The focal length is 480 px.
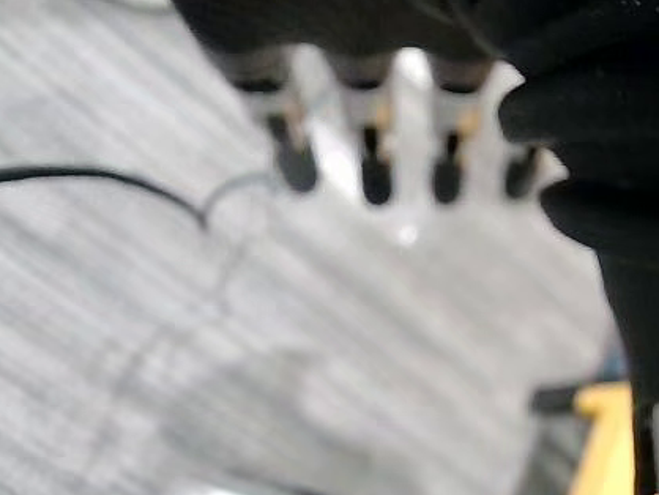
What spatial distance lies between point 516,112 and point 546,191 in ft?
0.04

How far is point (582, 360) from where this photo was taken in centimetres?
73.5

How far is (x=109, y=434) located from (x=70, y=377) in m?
0.07

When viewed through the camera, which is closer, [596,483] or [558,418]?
[596,483]

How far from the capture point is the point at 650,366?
0.06 meters

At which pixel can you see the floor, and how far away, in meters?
(63, 346), 0.529 meters

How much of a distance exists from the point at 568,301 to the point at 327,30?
2.607ft

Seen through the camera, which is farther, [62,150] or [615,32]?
[62,150]

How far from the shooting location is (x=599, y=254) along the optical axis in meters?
0.06

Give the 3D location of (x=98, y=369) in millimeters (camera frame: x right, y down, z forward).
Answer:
(-240, 131, 531)

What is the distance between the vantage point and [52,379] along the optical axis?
0.51m

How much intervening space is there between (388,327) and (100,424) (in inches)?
13.92

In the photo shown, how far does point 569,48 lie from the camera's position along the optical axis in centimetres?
5.5

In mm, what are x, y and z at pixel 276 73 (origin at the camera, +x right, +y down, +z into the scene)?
(-11, -40, 120)

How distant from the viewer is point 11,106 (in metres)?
0.59

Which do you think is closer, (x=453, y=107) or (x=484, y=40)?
(x=484, y=40)

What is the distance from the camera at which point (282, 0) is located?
87 mm

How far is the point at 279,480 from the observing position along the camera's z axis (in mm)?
543
